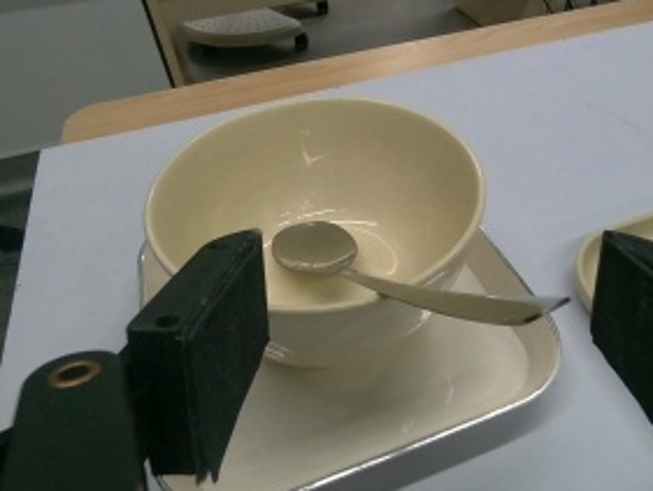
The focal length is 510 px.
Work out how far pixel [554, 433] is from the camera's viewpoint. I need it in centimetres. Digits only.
17.5
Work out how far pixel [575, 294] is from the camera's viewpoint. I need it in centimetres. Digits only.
21.8
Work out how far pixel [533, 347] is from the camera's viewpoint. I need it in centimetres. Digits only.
19.3
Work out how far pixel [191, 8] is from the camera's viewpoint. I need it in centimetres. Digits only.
125.2
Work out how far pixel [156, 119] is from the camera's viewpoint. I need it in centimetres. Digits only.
40.1
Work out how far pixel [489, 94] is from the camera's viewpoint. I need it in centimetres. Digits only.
34.7
